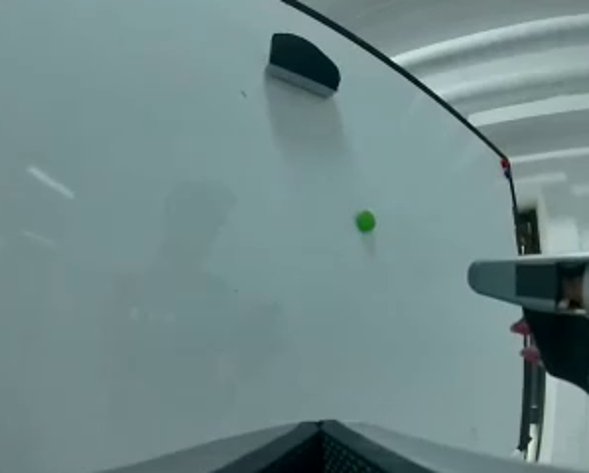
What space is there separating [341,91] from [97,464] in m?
0.578

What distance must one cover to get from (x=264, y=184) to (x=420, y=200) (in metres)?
0.298

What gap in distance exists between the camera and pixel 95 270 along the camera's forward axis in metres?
0.241

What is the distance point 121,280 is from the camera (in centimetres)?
25.0

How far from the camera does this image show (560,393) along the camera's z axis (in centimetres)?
68.5

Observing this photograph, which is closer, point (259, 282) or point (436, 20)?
point (259, 282)

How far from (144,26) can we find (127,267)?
30.8 centimetres

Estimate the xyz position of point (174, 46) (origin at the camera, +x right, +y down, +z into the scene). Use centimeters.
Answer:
(-15.3, -24.4, 33.7)

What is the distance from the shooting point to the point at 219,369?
0.890 feet

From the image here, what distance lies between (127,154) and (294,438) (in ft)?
0.982

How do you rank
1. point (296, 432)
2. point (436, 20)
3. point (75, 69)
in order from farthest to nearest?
point (436, 20) → point (75, 69) → point (296, 432)

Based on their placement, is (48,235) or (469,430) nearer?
(48,235)

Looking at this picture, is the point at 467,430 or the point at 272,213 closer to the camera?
the point at 272,213

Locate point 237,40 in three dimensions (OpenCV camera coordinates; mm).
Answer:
(-83, -283, 390)

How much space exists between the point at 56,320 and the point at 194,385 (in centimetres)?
13.9

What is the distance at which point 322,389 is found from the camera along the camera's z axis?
1.048 ft

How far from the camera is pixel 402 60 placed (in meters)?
0.818

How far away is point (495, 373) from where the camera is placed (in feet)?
1.688

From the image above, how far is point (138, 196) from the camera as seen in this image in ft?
0.908

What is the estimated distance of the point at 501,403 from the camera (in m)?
0.510

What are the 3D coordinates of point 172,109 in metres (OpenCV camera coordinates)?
(-0.138, -0.146, 0.316)

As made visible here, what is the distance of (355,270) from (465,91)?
809 millimetres

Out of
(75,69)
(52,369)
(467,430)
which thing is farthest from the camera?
(467,430)
